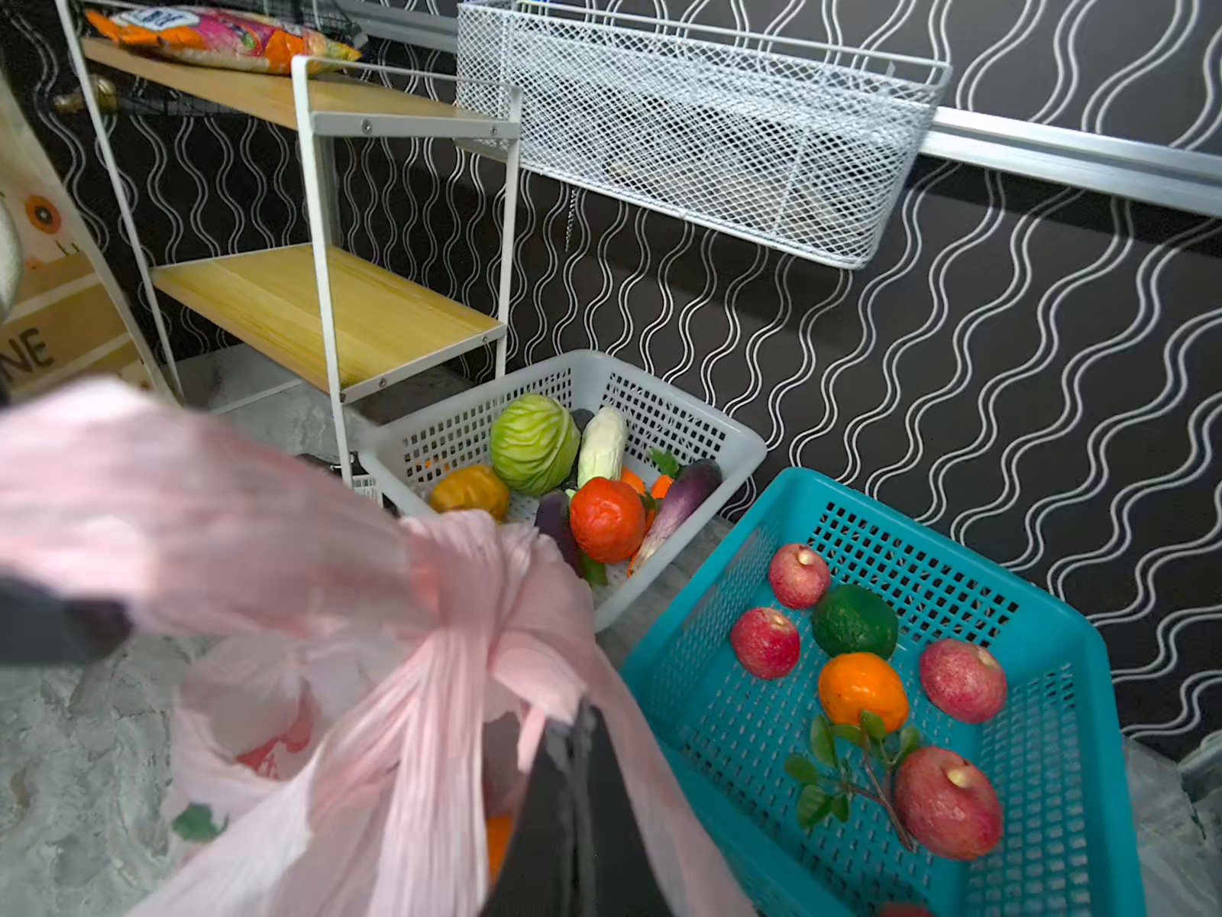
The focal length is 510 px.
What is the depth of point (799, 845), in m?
0.345
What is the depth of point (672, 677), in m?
0.362
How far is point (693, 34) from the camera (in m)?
0.481
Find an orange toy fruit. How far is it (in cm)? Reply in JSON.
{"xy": [861, 685], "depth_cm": 39.1}
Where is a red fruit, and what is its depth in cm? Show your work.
Position in the image: (962, 676)
Edge pixels: (939, 708), (987, 651)
Apparent size = sqrt((987 - 939)**2 + (708 - 651)**2) = 75 px
Real size ~ 5.9 cm
Distance from the camera = focal length * real size / apparent size = 510 * 5.9 / 75 = 40.1 cm
